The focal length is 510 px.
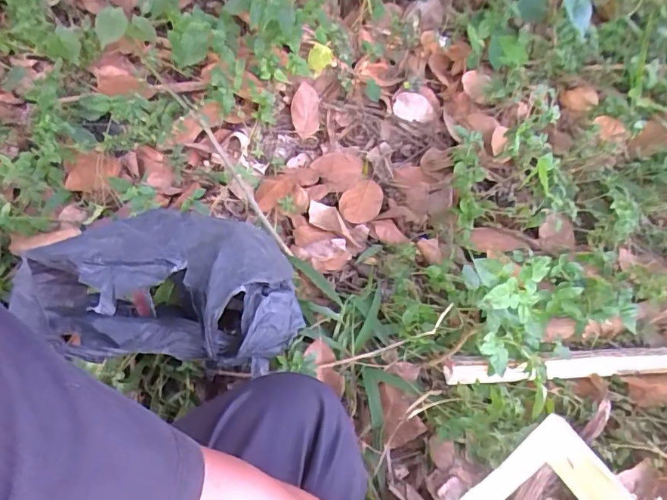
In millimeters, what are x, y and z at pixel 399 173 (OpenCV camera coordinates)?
(119, -137, 902)

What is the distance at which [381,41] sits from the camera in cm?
104.6

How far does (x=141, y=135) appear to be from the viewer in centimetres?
73.2

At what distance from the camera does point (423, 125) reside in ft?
3.179

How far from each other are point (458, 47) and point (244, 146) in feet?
1.779

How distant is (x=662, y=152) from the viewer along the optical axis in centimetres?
89.8

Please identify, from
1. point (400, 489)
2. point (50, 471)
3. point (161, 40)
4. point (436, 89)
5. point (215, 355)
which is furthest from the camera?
point (436, 89)

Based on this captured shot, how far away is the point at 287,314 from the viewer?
52.6cm

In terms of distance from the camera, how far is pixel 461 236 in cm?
74.5

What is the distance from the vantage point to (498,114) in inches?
39.85

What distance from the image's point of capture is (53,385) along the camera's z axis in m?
0.236

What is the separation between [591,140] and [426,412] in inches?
23.87

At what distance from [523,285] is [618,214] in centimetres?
33.3

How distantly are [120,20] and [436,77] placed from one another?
1.886 ft

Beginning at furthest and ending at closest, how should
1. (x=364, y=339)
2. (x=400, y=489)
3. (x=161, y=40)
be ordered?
(x=161, y=40), (x=364, y=339), (x=400, y=489)

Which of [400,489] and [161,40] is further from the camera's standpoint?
[161,40]

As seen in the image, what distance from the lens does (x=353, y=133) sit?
37.68 inches

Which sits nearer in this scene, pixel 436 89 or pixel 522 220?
pixel 522 220

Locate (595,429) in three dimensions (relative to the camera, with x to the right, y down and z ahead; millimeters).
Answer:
(300, 206, 577)

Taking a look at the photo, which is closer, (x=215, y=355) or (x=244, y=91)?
(x=215, y=355)

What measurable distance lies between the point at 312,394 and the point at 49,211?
548mm

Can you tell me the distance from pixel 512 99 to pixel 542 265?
574mm

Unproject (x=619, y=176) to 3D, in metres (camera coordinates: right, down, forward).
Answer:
(0.515, -0.133, 0.907)
